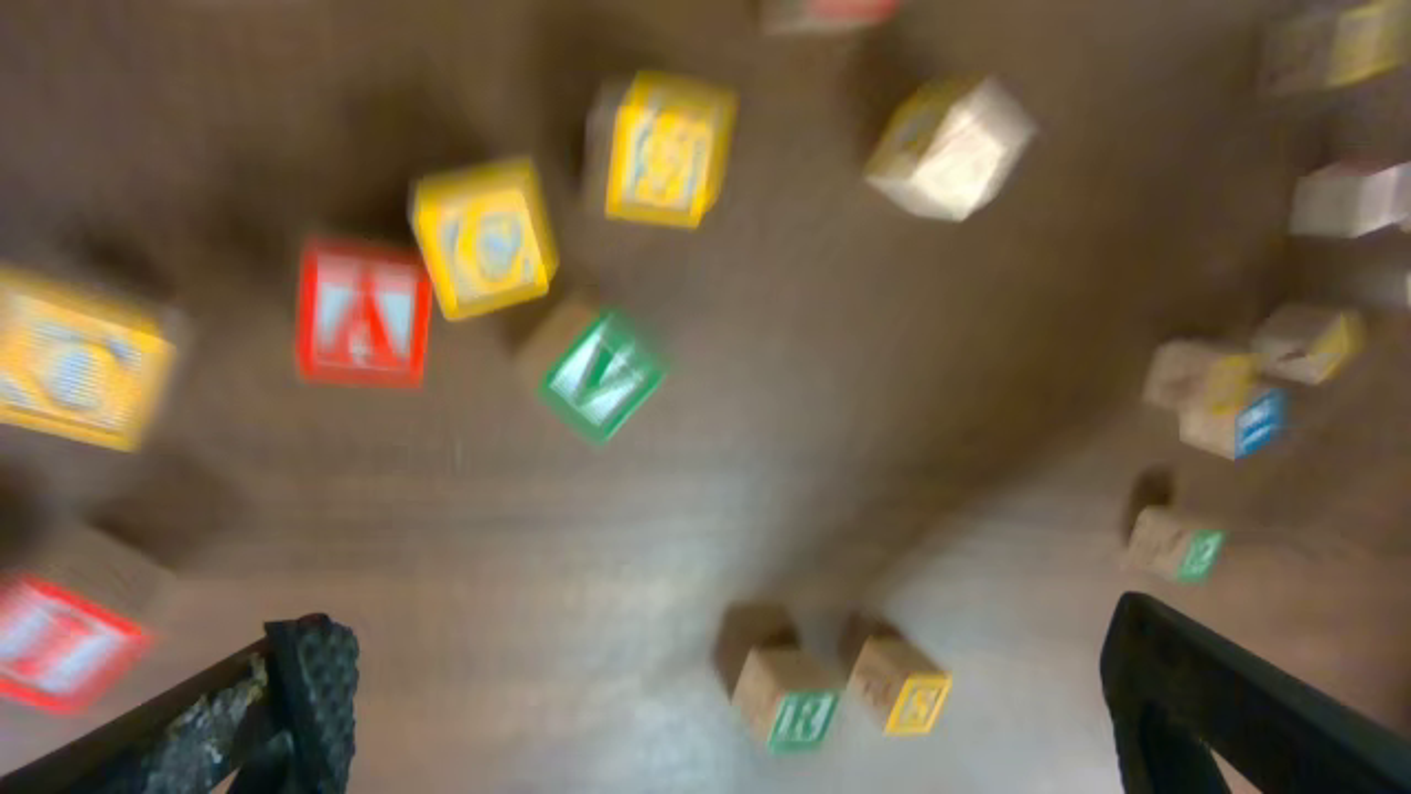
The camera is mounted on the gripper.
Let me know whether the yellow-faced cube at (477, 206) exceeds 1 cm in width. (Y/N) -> Y.
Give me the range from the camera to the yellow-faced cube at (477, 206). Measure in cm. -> 18.4 cm.
